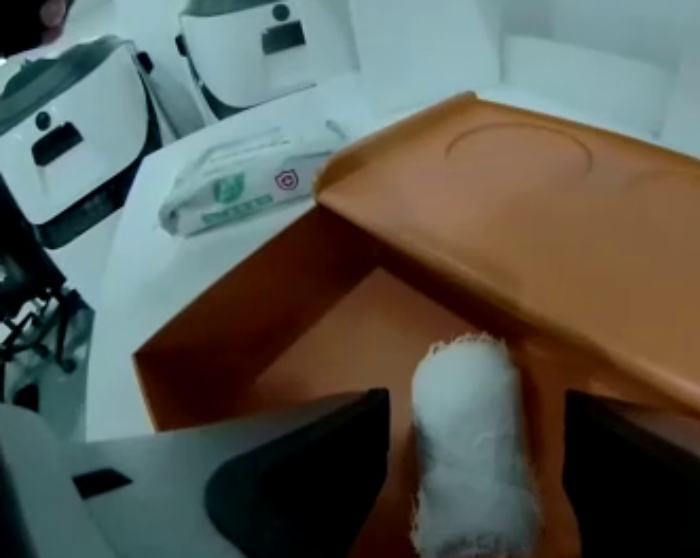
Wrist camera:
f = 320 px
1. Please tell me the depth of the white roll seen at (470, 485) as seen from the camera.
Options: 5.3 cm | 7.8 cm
7.8 cm
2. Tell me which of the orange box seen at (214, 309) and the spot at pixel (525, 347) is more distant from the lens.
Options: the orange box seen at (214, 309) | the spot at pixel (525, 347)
the orange box seen at (214, 309)
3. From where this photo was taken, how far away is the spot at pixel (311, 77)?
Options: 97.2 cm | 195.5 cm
97.2 cm
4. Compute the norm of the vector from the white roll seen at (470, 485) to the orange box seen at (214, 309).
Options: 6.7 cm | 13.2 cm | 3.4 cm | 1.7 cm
13.2 cm
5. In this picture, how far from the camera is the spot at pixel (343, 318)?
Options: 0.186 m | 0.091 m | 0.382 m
0.186 m
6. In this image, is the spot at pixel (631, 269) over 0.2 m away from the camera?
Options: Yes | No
No
